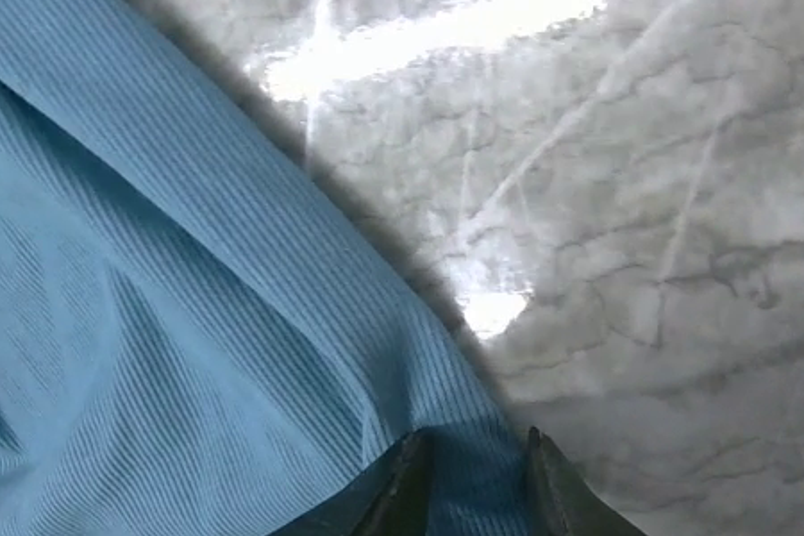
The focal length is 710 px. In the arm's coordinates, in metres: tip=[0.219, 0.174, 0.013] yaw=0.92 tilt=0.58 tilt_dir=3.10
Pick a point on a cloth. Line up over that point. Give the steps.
Cloth: pixel (170, 351)
Going straight down, the gripper lands at: (474, 451)
Error right in the image ≈ -0.079 m
Error up in the image ≈ 0.013 m
Image right, in the arm's axes = (cos(yaw), sin(yaw)) = (cos(0.92), sin(0.92)) = (0.606, 0.796)
Image up, in the arm's axes = (-sin(yaw), cos(yaw)) = (-0.796, 0.606)
Move = error right × image right + error up × image up = -0.079 × (0.606, 0.796) + 0.013 × (-0.796, 0.606) = (-0.058, -0.055) m
Target = tip + move = (0.219, 0.174) + (-0.058, -0.055) = (0.161, 0.119) m
Distance to move = √((-0.058)² + (-0.055)²) = 0.080 m
Already lined up (within 0.02 m)? 0.080 ≥ 0.02, so no
